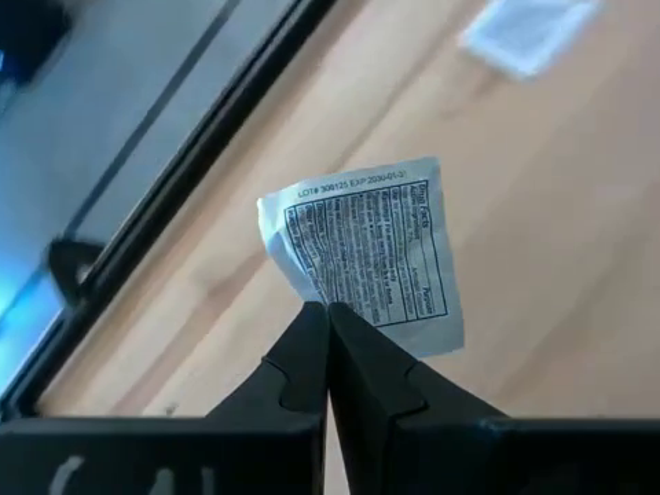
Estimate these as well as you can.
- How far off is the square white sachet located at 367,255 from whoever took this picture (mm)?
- 115mm.
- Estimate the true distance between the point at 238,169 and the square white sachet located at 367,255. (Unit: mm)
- 237mm.
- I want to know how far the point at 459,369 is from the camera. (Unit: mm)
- 233mm.
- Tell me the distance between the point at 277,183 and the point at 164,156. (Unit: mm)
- 1523mm.
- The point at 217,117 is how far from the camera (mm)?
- 330mm.
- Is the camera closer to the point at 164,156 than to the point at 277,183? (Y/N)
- N.
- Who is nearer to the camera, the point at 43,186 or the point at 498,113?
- The point at 498,113.
